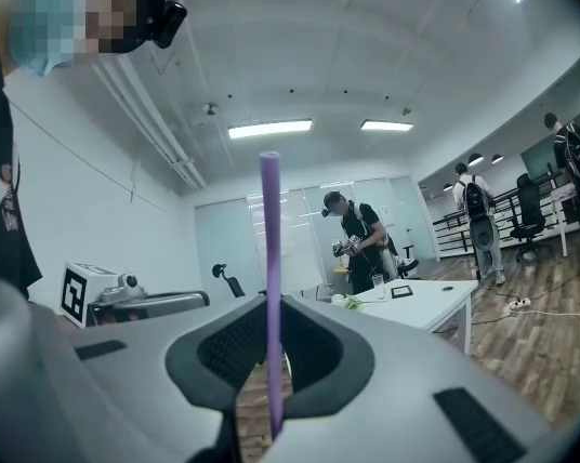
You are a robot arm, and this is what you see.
For the point at 238,251 and the point at 378,207, whose distance to the camera is larger? Answer in a sentence. Answer: Comparing how far the point at 238,251 and the point at 378,207 are from the camera, the farther is the point at 378,207.
Quick one: depth of the point at 139,209, in metres? Round it. Answer in a sentence. Answer: The camera is separated from the point at 139,209 by 1.6 m.
The point at 330,249 is how far from the point at 258,254, in metres? Round it. Answer in a sentence. Answer: The 3D distance between the point at 258,254 and the point at 330,249 comes to 1.4 m.
distance camera the point at 208,274
I need it in metres. Round it. Tell me briefly. Answer: The point at 208,274 sits 2.7 m from the camera.
